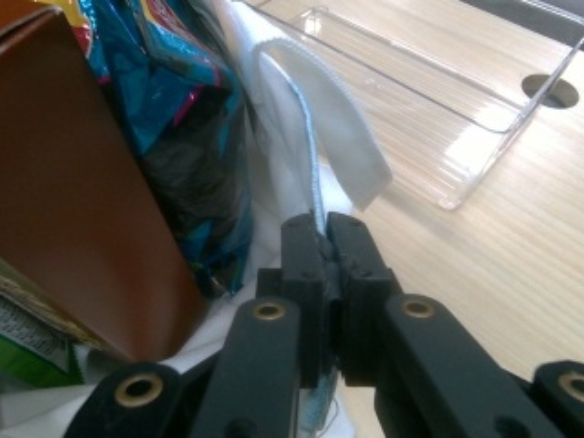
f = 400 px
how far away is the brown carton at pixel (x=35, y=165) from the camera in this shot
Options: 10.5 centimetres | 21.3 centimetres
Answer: 10.5 centimetres
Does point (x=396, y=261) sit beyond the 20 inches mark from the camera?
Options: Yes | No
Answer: No
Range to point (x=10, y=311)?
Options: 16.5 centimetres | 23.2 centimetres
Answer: 16.5 centimetres
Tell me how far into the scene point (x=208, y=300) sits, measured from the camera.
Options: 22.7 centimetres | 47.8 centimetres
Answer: 22.7 centimetres
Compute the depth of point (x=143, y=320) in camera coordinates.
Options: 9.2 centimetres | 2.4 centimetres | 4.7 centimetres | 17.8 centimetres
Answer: 17.8 centimetres
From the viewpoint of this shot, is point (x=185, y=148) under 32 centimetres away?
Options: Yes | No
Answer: Yes
